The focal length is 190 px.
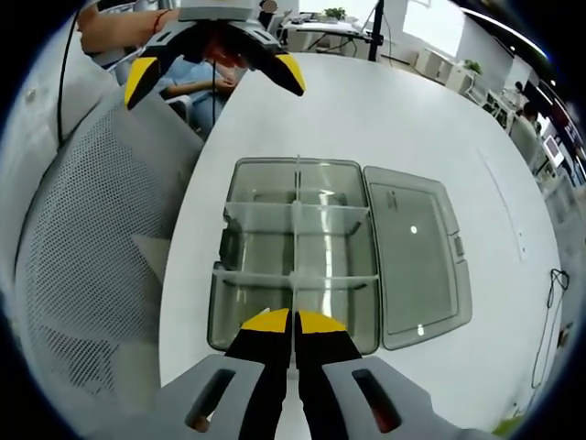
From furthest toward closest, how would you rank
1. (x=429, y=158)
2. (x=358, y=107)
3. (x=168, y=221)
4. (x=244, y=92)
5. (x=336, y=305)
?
(x=244, y=92) → (x=358, y=107) → (x=429, y=158) → (x=168, y=221) → (x=336, y=305)

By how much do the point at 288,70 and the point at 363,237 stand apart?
15.8 centimetres

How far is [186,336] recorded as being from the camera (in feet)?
0.455

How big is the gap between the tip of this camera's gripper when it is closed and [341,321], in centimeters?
4.9

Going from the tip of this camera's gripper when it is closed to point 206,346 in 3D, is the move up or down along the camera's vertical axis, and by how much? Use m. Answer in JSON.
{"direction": "down", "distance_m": 0.049}

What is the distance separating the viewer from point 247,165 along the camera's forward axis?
0.169 meters

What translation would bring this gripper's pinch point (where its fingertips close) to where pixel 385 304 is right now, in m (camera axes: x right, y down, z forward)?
(0.066, 0.000, 0.002)

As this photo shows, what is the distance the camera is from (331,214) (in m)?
0.151

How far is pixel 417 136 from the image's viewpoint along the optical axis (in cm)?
26.6

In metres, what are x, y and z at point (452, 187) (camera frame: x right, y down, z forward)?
(0.242, -0.056, 0.218)

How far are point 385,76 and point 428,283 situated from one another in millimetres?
578

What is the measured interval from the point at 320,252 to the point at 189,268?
128mm

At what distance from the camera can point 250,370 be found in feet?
0.165

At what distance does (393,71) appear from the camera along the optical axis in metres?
0.443

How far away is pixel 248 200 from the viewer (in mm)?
199

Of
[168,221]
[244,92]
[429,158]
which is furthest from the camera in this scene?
[244,92]

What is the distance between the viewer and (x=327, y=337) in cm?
7.7

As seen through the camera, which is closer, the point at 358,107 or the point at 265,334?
the point at 265,334

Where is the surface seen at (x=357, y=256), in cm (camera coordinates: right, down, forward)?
(5.6, 2.8, 16.3)

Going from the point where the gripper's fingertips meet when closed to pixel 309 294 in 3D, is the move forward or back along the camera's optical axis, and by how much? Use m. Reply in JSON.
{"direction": "forward", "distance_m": 0.034}

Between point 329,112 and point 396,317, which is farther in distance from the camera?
point 329,112

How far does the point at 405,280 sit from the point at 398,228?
0.159ft

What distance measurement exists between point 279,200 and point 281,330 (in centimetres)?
14.0

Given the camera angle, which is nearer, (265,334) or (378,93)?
(265,334)

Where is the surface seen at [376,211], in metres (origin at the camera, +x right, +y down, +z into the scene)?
(0.075, -0.012, 0.165)

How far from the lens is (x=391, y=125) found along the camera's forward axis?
0.899ft

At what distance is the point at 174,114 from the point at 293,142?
6.89 inches
